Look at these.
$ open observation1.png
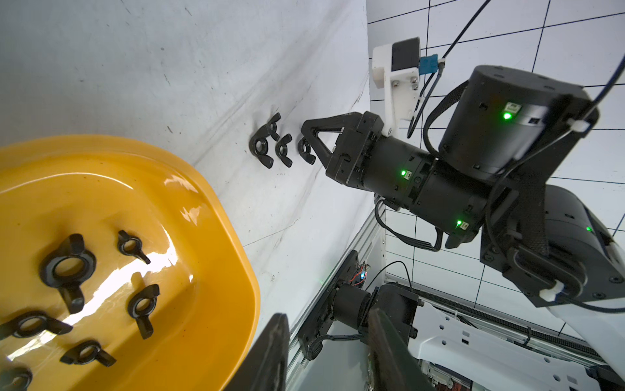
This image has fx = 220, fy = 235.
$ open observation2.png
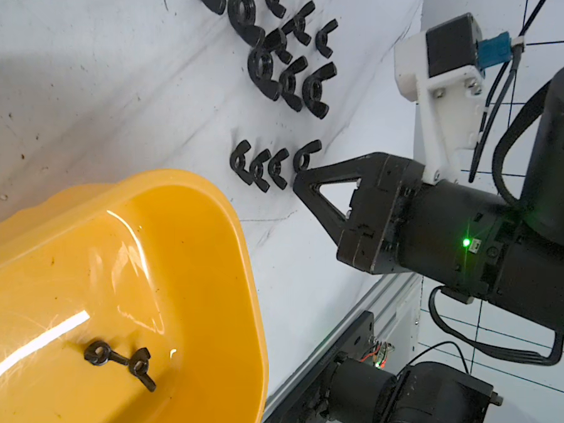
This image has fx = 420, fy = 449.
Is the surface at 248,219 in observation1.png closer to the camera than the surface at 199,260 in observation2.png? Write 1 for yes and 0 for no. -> 0
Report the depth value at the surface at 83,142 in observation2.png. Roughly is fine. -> Approximately 0.19 meters.
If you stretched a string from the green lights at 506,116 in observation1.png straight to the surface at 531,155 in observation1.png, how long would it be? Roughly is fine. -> Approximately 0.03 meters.
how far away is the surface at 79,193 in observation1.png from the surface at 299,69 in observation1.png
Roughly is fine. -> Approximately 0.23 meters.
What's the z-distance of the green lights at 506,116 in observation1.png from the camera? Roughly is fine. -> Approximately 0.14 meters.
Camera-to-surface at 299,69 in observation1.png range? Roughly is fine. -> Approximately 0.27 meters.
